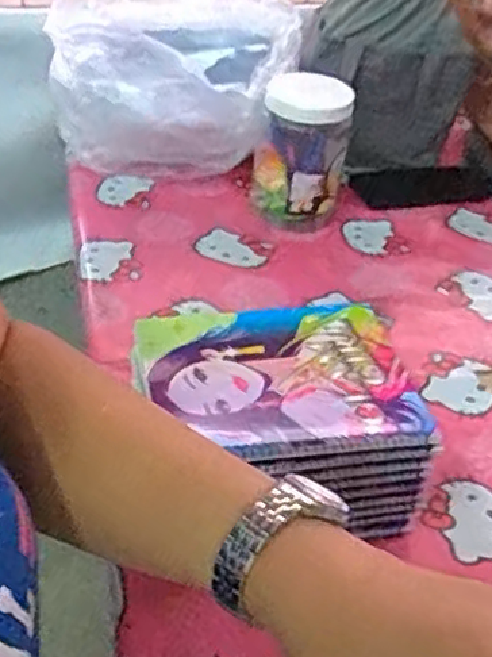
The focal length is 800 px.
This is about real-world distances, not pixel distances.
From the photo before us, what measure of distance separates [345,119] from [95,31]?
29.4 centimetres

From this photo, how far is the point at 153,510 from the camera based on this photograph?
330mm

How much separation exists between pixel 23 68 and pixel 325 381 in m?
0.676

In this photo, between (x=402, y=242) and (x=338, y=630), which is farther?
(x=402, y=242)

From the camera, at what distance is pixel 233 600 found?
0.306 m

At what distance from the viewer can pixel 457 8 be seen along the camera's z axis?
37.95 inches

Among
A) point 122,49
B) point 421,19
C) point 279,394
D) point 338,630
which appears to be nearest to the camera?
point 338,630

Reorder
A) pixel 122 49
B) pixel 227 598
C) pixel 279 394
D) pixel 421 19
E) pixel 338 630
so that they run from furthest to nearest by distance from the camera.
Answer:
pixel 421 19 > pixel 122 49 > pixel 279 394 > pixel 227 598 > pixel 338 630

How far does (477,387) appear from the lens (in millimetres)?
780

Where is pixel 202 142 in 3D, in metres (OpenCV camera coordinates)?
(-0.054, -0.221, 0.953)

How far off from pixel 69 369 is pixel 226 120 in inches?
24.04

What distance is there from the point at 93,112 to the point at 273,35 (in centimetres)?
24.3

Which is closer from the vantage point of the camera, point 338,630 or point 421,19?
point 338,630

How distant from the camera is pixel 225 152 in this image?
3.160 ft

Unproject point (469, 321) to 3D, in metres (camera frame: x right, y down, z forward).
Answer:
(0.230, -0.007, 0.858)

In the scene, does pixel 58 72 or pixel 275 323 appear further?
pixel 58 72

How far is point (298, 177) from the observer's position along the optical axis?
904 millimetres

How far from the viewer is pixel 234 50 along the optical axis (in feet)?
3.317

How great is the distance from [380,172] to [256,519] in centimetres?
82.3

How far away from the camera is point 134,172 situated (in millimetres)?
1005

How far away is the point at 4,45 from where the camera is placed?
1.024 m

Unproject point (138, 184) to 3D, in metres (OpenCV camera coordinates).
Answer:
(-0.136, -0.181, 0.998)

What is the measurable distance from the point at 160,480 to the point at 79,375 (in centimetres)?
7.6
